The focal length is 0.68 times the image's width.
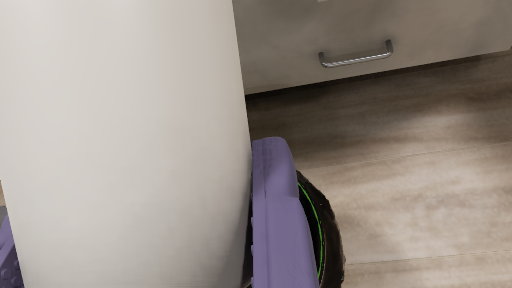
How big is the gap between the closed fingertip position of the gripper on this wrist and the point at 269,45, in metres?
0.540

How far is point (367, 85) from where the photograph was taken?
0.812 metres

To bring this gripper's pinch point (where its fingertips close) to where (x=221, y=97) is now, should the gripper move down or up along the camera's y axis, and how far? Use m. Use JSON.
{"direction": "up", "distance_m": 0.017}

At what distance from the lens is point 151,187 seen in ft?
0.259

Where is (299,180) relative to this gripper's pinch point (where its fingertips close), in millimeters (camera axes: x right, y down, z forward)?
(55, 41, 324)

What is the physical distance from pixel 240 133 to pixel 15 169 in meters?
0.055

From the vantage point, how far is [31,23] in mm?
77

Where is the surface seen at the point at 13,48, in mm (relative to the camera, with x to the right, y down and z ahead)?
(-54, -21, 78)

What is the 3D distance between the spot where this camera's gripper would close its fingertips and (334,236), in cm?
36.3

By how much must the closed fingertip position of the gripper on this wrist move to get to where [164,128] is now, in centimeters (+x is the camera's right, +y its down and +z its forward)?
(-2.1, -0.8, -3.8)

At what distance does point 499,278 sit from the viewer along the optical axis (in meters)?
0.599

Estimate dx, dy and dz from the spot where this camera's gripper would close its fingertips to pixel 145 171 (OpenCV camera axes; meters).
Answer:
(-0.024, 0.001, -0.040)

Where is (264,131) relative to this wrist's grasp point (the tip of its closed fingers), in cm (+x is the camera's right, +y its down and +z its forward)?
(2.0, -3.4, 69.6)

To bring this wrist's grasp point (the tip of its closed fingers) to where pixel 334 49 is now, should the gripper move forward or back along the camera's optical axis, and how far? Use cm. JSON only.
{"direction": "forward", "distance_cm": 52.9}

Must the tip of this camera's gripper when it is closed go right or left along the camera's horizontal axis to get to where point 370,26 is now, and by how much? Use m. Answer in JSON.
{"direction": "right", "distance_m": 0.195}

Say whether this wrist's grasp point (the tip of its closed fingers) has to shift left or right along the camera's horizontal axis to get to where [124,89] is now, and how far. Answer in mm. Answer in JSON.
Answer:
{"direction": "left", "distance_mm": 29}

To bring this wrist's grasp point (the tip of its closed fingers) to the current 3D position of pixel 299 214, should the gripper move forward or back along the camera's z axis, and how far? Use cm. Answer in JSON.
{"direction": "back", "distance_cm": 3.3}

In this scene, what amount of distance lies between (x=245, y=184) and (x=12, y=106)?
59mm

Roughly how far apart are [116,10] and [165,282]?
6.1cm

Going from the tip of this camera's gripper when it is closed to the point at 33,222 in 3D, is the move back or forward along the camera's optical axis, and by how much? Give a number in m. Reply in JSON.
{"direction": "back", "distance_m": 0.039}
